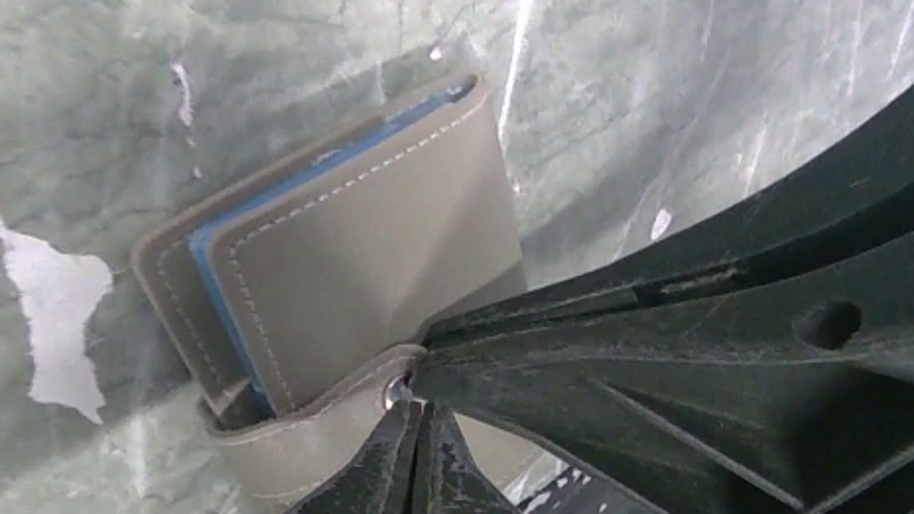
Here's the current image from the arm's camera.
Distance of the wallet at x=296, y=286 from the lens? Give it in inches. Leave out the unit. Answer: 5.6
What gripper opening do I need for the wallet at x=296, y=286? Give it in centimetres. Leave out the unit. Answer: 5.0
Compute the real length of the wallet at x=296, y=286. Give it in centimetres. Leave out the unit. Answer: 7.8
